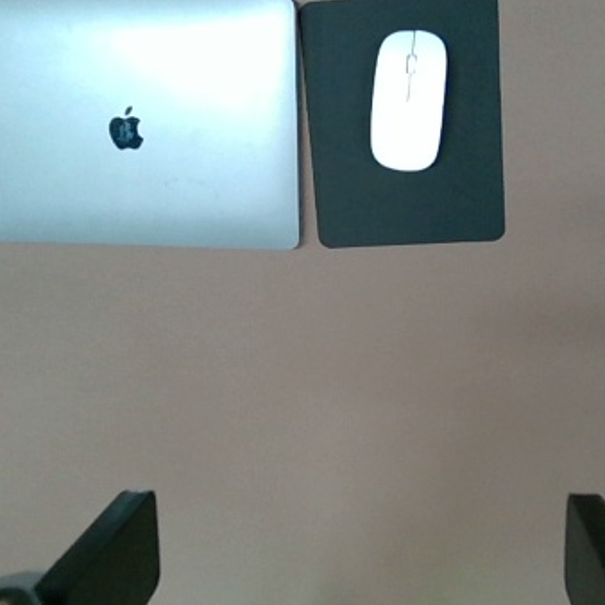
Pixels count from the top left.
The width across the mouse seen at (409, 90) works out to 0.059 meters.
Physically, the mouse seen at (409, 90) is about 0.113 meters in length.
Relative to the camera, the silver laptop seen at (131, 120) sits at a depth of 0.597 meters.
